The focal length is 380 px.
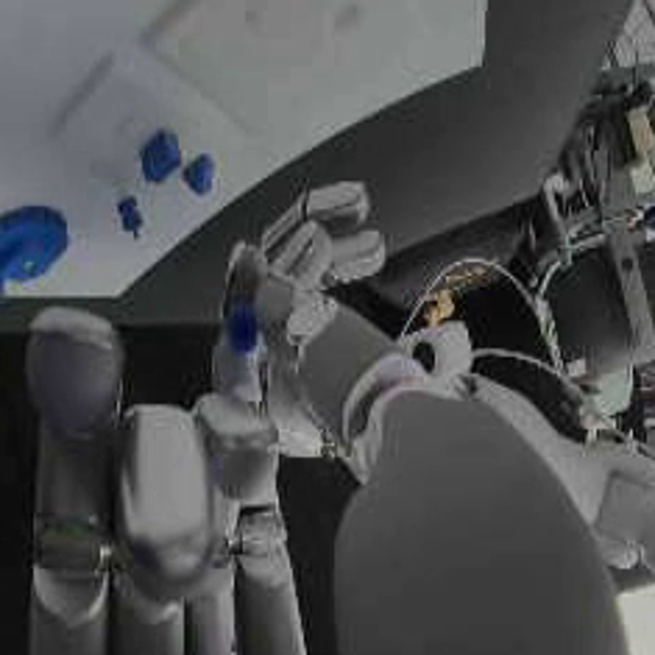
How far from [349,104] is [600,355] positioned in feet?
3.877

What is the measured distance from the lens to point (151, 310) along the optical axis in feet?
1.607

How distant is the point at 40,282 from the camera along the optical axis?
27.5 centimetres

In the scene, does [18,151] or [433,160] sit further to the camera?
[433,160]

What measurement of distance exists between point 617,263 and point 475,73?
1.055m

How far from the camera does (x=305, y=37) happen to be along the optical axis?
187 millimetres

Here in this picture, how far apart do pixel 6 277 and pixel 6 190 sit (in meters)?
0.061

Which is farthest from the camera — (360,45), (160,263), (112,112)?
(160,263)

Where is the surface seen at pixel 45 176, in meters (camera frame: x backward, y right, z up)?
(-0.183, -0.161, 0.082)

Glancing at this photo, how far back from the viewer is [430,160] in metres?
0.392

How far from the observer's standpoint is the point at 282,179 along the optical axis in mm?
331

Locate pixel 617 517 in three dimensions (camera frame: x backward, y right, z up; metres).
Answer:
(-0.331, 0.337, -0.148)

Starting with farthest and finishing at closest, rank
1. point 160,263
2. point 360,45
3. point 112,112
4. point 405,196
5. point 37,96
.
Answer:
point 405,196, point 160,263, point 360,45, point 112,112, point 37,96

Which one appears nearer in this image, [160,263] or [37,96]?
[37,96]

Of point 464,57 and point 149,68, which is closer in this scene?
point 149,68

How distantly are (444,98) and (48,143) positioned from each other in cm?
27.8

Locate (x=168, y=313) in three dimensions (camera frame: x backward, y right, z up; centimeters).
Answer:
(-54.1, -23.8, 2.5)

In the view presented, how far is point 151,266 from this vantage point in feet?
1.204

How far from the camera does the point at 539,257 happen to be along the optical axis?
4.441ft

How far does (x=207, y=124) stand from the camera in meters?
0.218

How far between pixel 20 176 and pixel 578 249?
1410 millimetres

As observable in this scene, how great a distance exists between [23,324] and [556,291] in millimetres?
1386

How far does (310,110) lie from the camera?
0.825 feet
